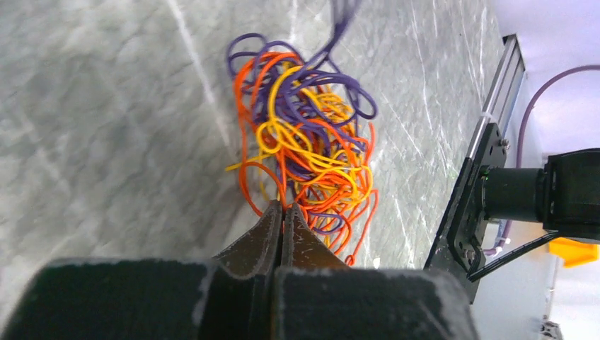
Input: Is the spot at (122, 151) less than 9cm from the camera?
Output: no
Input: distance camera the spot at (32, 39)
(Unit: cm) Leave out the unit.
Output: 11.4
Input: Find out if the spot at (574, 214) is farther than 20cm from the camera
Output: yes
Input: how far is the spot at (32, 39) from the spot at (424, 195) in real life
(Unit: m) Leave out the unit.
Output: 0.304
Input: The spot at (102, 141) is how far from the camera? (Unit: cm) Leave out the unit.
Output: 12.8
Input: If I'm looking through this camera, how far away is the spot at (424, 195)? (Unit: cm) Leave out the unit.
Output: 30.5
